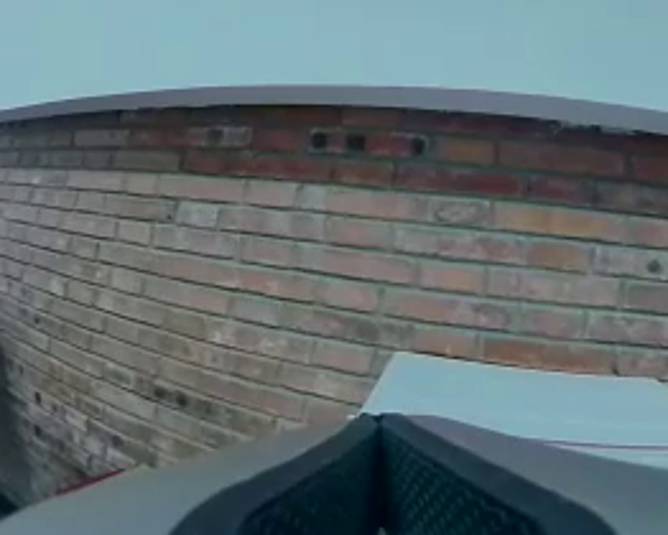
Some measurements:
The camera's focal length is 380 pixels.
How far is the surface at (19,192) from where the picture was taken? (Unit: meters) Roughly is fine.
1.05m

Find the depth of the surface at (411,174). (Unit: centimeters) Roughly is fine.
69cm

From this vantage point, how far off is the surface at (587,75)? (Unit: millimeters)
462mm

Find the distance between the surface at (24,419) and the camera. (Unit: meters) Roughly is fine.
1.05m

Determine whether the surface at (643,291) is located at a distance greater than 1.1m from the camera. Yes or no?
no

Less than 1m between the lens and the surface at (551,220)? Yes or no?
yes

